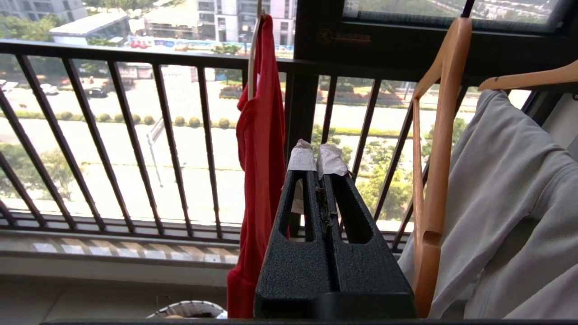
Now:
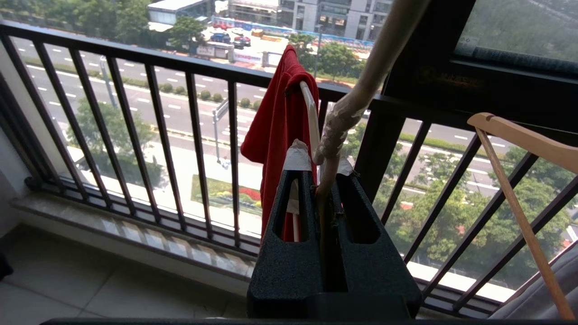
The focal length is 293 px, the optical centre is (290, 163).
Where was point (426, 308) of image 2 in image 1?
hidden
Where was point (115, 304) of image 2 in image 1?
out of view
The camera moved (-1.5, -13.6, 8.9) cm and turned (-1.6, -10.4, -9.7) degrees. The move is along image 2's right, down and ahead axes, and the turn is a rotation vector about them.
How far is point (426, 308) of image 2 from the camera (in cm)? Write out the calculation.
In image 1: hidden, so can't triangulate
Depth by eye ≈ 113.7 cm
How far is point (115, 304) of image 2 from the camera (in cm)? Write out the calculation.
In image 1: out of view, so can't triangulate
Depth by eye ≈ 134.4 cm
